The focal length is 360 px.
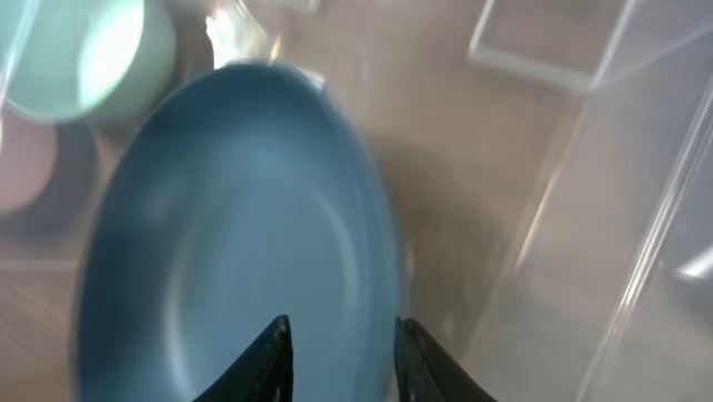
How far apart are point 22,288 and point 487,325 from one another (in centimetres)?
32.7

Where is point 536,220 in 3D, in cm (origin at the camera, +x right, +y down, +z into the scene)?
(9.9, 1.1, 20.0)

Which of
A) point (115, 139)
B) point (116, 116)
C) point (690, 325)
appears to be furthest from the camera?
point (115, 139)

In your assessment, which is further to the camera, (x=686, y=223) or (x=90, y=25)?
(x=90, y=25)

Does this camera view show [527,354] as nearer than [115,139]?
Yes

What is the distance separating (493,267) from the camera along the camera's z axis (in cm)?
20.2

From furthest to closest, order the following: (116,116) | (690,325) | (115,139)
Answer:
(115,139) > (116,116) > (690,325)

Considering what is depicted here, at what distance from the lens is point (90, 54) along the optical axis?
0.26 m

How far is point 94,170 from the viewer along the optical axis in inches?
10.22

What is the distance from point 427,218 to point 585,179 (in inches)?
3.42

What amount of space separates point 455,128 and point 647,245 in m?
0.12

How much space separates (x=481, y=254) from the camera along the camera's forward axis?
0.669ft

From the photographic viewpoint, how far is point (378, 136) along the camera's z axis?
0.718ft

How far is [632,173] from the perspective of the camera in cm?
19.2

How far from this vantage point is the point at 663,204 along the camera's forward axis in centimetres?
18.9

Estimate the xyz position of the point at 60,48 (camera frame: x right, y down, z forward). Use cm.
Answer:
(-21.6, -11.1, 25.9)

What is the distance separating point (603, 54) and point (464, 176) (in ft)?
0.33

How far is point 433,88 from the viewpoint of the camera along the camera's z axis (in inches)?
8.45

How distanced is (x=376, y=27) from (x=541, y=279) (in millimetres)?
177

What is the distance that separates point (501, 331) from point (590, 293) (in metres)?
0.05

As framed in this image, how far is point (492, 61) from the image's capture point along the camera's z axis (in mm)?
209

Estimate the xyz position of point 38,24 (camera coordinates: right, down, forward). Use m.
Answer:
(-0.221, -0.123, 0.247)

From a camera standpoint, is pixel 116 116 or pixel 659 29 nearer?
pixel 659 29
